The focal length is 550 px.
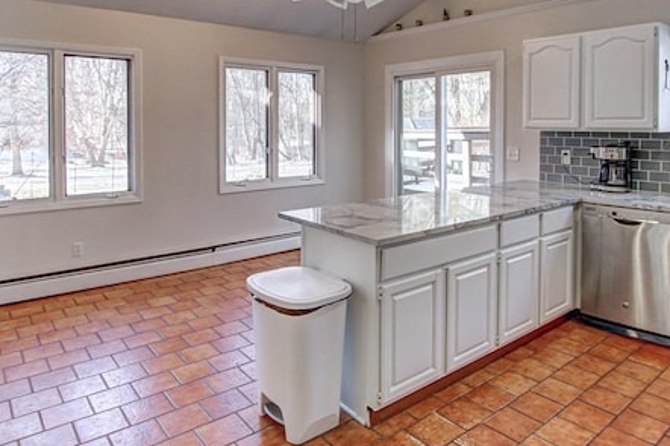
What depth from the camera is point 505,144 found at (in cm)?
512

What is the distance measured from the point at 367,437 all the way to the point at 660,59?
3181mm

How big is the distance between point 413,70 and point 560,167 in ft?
6.72

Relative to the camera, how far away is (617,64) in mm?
3875

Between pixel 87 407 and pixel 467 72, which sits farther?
pixel 467 72

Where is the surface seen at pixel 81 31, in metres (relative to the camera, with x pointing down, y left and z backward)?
(-1.62, 2.14, -4.59)

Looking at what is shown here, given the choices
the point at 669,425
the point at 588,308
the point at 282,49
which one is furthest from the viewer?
the point at 282,49

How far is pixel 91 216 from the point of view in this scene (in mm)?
4841

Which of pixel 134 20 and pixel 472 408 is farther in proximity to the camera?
pixel 134 20

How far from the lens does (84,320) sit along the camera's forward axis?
161 inches

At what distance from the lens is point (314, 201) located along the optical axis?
6.37 meters

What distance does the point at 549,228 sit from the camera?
356 centimetres

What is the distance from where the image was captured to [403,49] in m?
6.05

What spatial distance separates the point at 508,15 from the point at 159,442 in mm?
4448

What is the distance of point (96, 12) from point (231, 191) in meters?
2.04

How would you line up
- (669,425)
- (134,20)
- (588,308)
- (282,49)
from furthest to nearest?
(282,49), (134,20), (588,308), (669,425)

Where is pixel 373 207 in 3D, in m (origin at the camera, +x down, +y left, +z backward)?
(-0.10, -0.23, -3.24)

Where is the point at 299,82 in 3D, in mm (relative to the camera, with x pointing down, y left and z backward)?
(-1593, 403, -6177)

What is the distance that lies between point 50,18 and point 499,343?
4.22m

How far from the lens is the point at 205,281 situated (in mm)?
5085

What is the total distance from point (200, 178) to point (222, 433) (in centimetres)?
326

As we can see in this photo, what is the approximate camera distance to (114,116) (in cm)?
492

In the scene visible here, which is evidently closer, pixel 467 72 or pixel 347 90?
pixel 467 72
